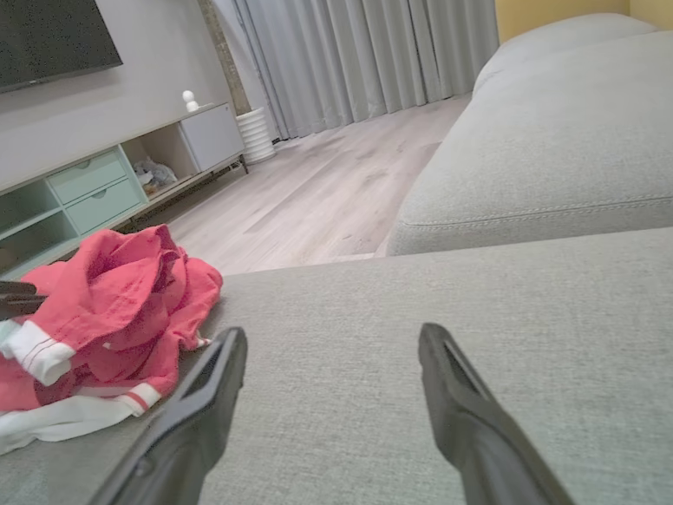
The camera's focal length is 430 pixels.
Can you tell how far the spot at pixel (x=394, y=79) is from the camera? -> 3.49m.
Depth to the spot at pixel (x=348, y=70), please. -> 3.59m.
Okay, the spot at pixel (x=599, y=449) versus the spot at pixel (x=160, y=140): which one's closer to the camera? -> The spot at pixel (x=599, y=449).
